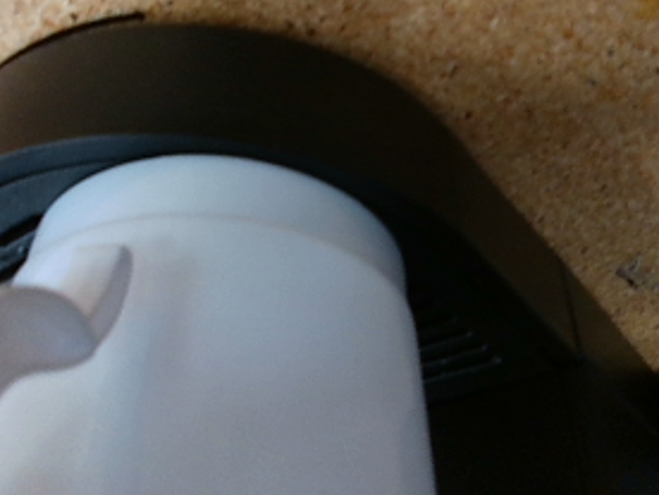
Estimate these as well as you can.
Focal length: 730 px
From where the picture was taken, the spot at (583, 278) is about 0.18 meters away.
Between the spot at (273, 369) and the spot at (624, 357), the nearer to the camera turns out to be the spot at (273, 369).
From where the picture was taken, the spot at (56, 147) is about 0.11 meters away.
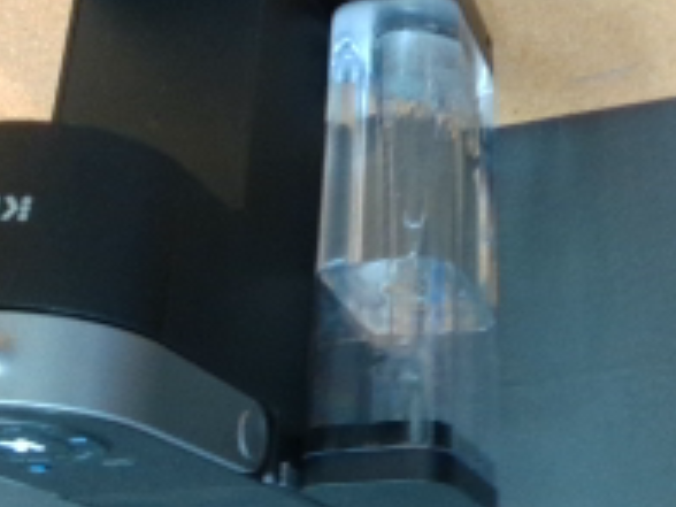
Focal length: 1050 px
From where the picture was taken, the spot at (167, 222) is about 0.43 meters away.
Between the spot at (470, 125) and the spot at (577, 74), the nearer to the camera turns out to be the spot at (470, 125).
From where the picture was taken, the spot at (343, 12) is about 0.61 meters away.
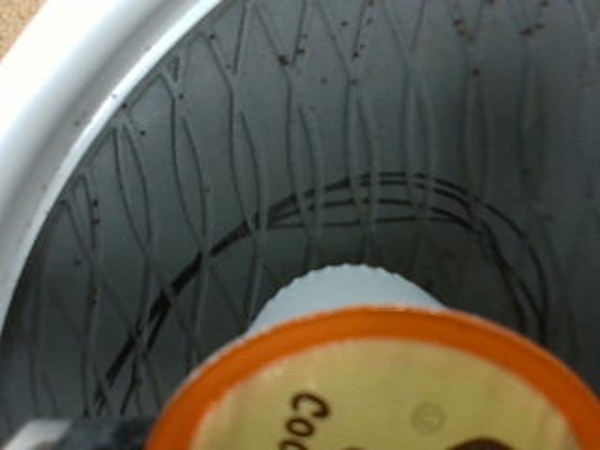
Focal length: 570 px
From where the picture was taken, the spot at (375, 167) is about 0.10 meters away.
From where the picture was taken, the spot at (308, 29) is about 0.09 meters away.
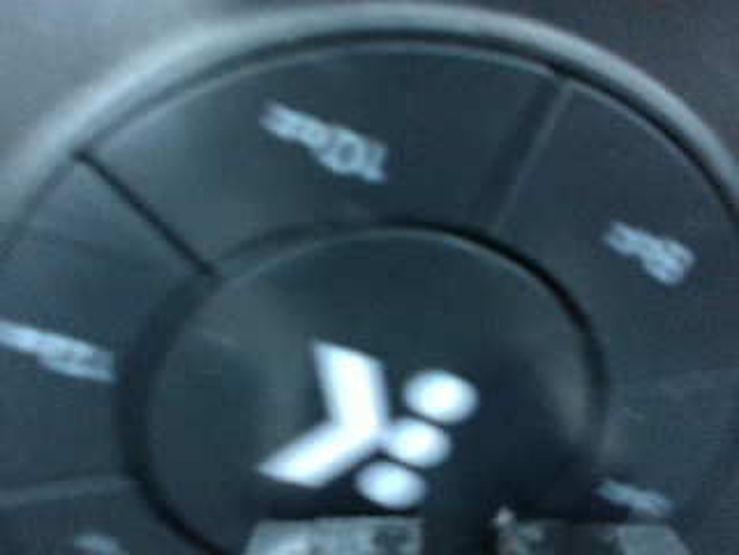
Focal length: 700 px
From where the picture was taken, the spot at (493, 426) is about 0.06 meters away.
From where the picture was taken, the spot at (58, 456) is about 0.06 meters away.
